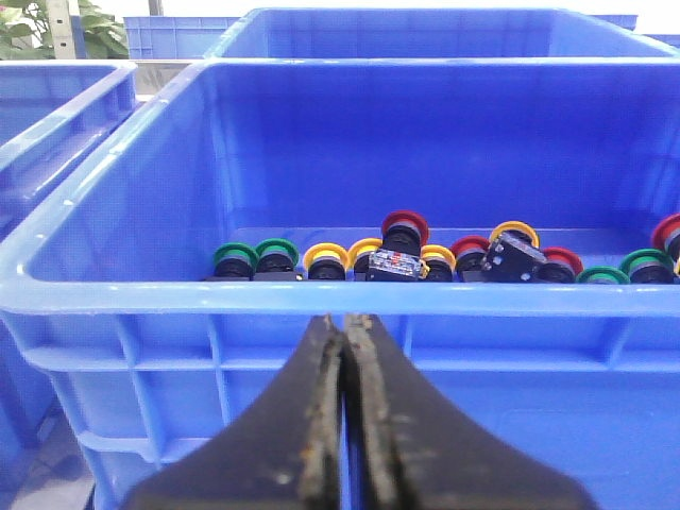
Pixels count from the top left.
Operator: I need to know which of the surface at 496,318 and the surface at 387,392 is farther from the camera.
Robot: The surface at 496,318.
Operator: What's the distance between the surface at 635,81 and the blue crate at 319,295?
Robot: That's roughly 384 millimetres.
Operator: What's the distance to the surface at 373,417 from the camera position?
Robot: About 74 millimetres.
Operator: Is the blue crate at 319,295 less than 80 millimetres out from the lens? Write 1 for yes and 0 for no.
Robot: 0
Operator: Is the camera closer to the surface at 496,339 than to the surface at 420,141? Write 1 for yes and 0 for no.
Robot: 1
